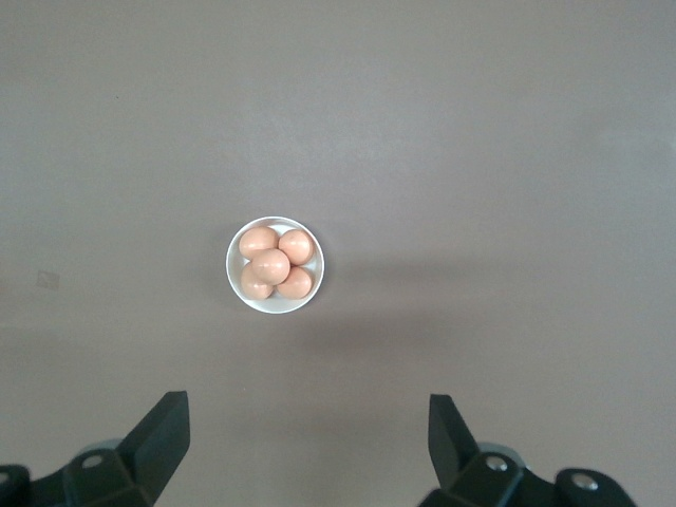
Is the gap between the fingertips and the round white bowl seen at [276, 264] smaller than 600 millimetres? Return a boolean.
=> True
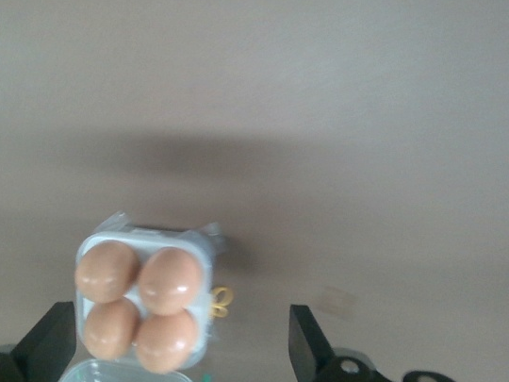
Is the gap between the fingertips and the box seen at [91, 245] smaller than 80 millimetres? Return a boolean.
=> False
